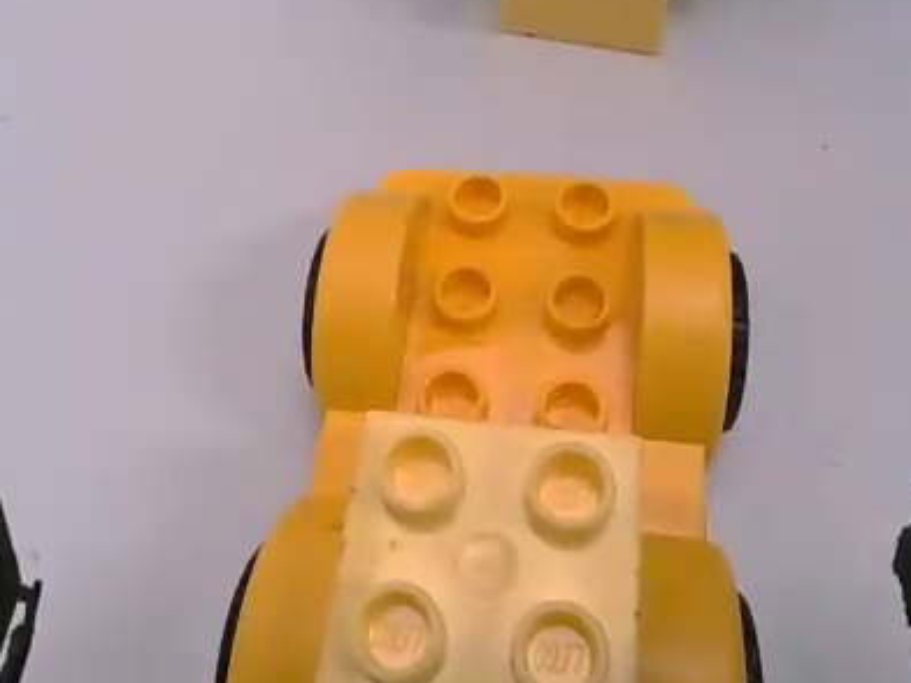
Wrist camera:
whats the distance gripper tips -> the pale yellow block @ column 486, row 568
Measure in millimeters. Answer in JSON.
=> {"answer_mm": 5}
